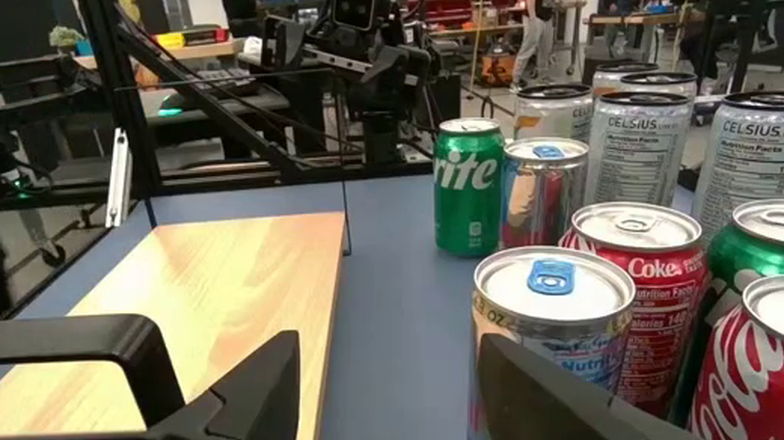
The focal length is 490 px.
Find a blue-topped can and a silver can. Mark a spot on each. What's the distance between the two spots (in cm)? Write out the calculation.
Blue-topped can: at (552, 291), depth ~ 15.1 cm
Silver can: at (643, 119), depth ~ 31.0 cm
Offset across the image ~ 15.9 cm
Depth offset = 31.0 - 15.1 = 15.9 cm
Straight-line distance = sqrt(offset across the image**2 + depth offset**2) = sqrt(15.9**2 + 15.9**2) = 22.5 cm
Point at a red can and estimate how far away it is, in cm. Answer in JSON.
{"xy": [643, 235], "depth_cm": 21.0}
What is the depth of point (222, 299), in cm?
32.7
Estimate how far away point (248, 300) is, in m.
0.32
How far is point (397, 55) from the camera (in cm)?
52.3
